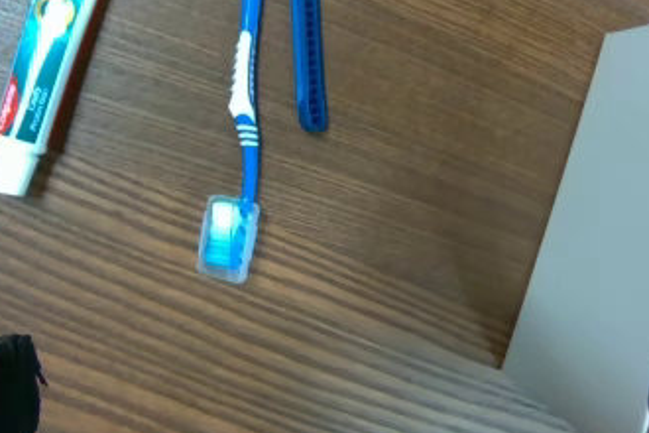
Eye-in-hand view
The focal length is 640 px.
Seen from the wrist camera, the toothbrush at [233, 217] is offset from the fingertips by 0.050m to the left.
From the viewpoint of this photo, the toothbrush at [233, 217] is 0.280m away.
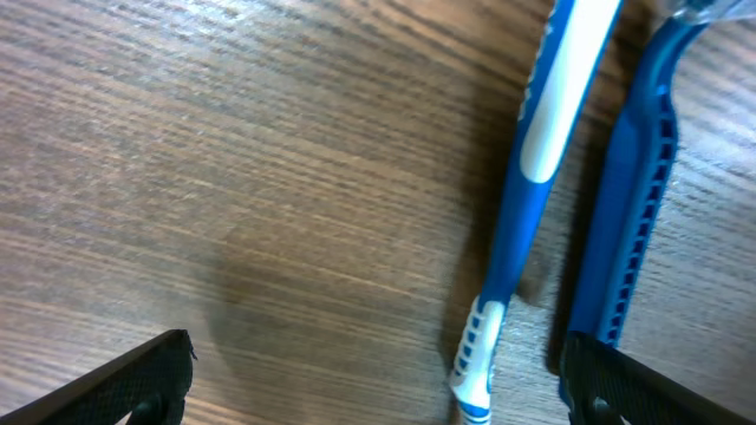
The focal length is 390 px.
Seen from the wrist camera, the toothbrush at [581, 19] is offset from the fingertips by 0.033m to the right.
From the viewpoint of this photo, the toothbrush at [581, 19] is 0.060m away.
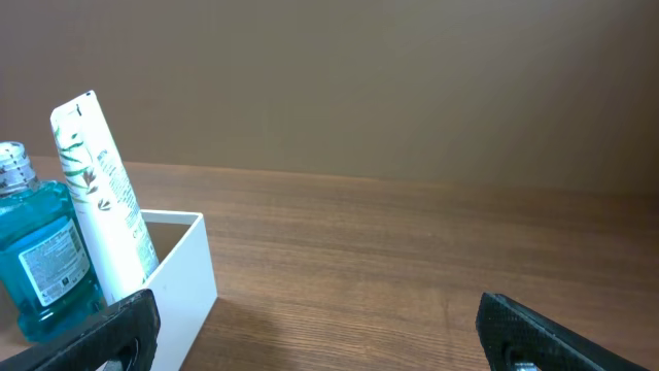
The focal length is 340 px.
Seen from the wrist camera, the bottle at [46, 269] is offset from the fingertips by 0.234m to the left.
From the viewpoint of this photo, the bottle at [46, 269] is 0.275m away.
